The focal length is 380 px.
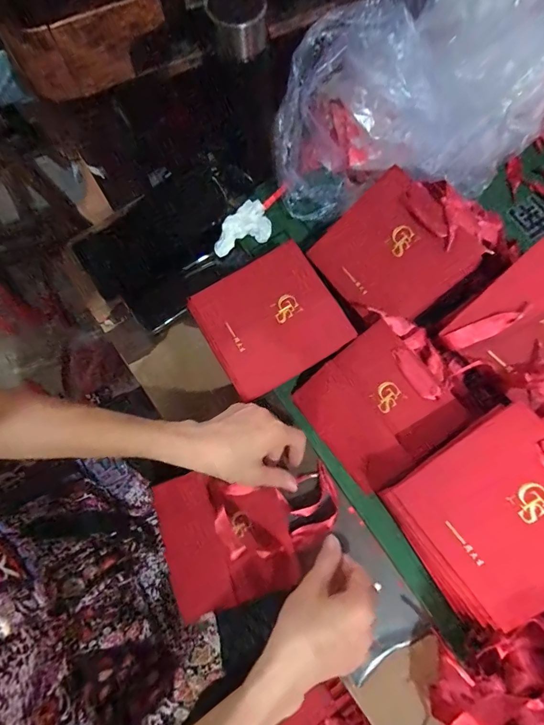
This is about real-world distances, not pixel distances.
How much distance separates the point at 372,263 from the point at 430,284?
2.68 inches

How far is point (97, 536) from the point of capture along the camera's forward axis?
424mm

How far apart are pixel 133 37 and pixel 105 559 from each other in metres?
0.531

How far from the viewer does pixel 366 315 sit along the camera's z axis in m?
0.446

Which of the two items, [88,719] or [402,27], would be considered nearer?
[88,719]

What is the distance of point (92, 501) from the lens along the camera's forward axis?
1.465 ft

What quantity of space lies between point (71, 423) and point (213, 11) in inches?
16.50

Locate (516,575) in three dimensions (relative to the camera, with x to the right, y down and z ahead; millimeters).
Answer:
(207, 180, 323)

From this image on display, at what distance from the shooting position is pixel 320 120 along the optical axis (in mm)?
527

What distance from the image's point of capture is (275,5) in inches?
15.92

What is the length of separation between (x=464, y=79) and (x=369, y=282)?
25.2cm

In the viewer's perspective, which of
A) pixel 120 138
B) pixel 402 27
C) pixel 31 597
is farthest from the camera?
pixel 120 138

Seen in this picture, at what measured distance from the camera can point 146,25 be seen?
35.8 cm

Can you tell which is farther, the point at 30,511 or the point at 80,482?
the point at 80,482

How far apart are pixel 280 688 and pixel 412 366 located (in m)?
0.308

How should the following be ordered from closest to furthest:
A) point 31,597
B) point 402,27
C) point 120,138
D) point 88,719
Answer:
point 31,597
point 88,719
point 402,27
point 120,138

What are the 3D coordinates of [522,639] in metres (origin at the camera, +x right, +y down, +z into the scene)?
(0.210, 0.233, 0.321)

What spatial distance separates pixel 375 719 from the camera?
1.252ft

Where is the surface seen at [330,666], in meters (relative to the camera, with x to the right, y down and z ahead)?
(0.048, 0.248, 0.313)

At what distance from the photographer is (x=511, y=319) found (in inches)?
15.25

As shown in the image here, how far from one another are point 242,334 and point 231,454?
0.143 m

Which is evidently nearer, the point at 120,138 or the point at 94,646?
the point at 94,646

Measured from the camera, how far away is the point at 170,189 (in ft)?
1.964
